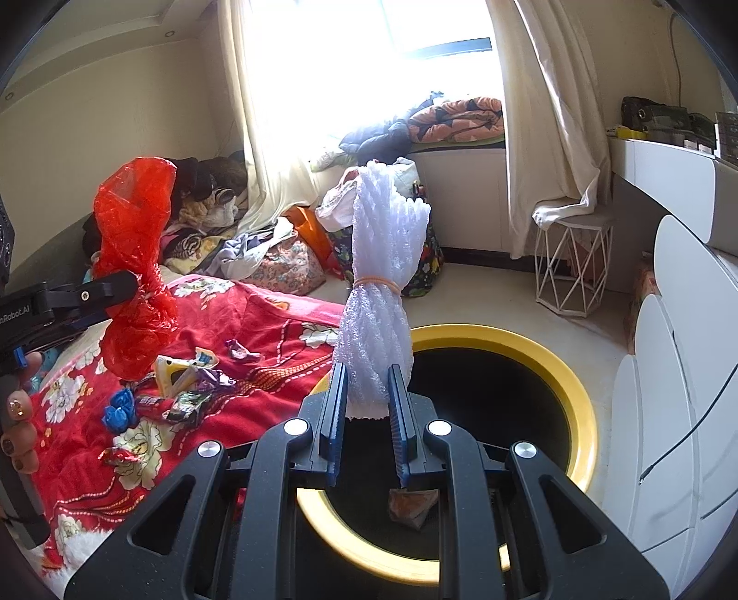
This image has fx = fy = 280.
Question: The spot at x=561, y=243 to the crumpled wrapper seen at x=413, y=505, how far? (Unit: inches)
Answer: ~39.0 in

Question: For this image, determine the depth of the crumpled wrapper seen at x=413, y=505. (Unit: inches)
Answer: 11.7 in.

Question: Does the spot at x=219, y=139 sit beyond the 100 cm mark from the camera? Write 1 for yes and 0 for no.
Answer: 1

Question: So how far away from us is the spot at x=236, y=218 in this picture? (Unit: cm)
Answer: The depth is 169.1 cm.

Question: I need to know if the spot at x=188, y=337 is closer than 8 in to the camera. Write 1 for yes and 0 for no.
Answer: 0

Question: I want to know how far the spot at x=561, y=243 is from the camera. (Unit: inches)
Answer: 33.7 in or so.

